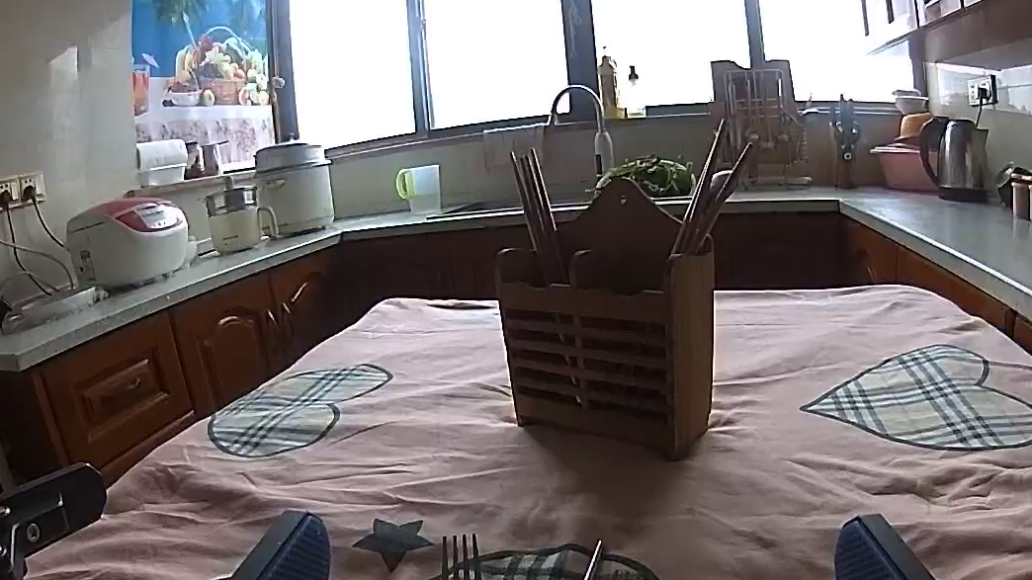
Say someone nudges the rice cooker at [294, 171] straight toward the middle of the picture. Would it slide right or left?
Right
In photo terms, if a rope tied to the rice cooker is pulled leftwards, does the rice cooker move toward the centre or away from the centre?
Away from the centre
